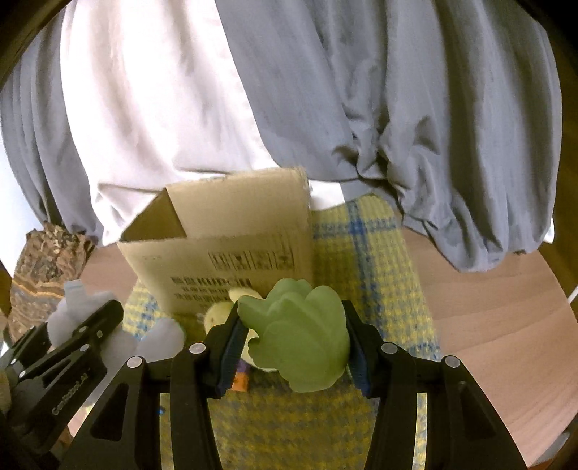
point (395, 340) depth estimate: 245 millimetres
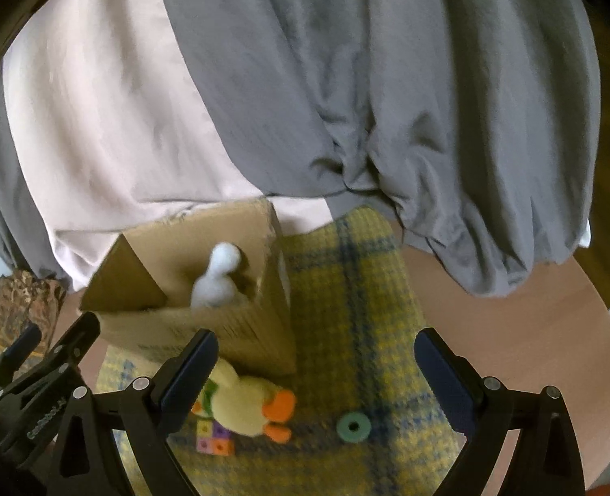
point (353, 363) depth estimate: 268 millimetres
